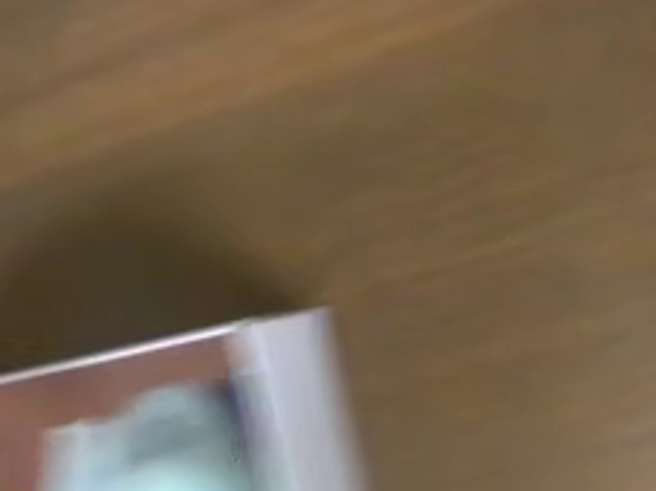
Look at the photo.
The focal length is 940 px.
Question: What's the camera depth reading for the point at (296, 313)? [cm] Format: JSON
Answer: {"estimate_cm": 40.6}

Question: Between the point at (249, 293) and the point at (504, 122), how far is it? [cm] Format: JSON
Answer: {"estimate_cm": 13.1}

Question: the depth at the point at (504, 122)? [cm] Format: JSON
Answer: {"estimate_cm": 38.3}

